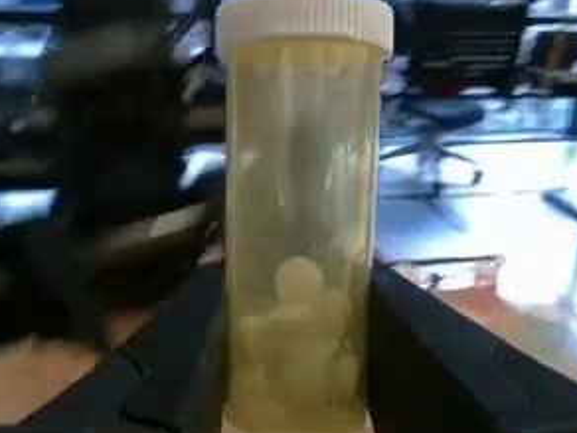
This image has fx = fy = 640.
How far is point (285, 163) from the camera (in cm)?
9.2
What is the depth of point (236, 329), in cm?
9.5
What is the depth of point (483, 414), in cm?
6.0
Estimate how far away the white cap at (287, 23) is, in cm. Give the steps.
Physical size: about 2.6 cm
Opposite edges: (216, 23), (392, 23)
Size in the image = 392 - 216 = 176 px
Depth = focal length * physical size / size in the image = 640 * 2.6 / 176 = 9.5 cm
